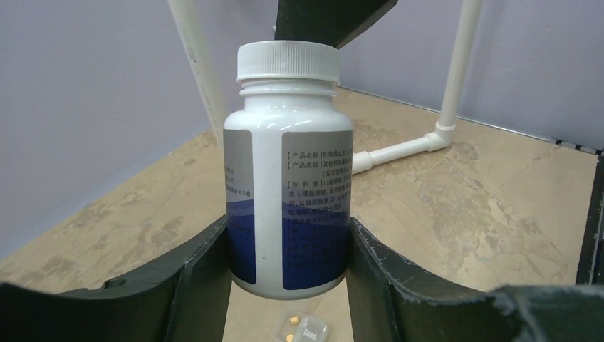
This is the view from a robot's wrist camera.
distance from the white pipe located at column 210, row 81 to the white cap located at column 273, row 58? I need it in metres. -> ~0.307 metres
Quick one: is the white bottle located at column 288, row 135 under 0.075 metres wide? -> Yes
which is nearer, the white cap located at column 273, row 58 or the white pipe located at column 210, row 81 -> The white cap
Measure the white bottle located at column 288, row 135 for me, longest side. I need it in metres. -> ~0.087 metres
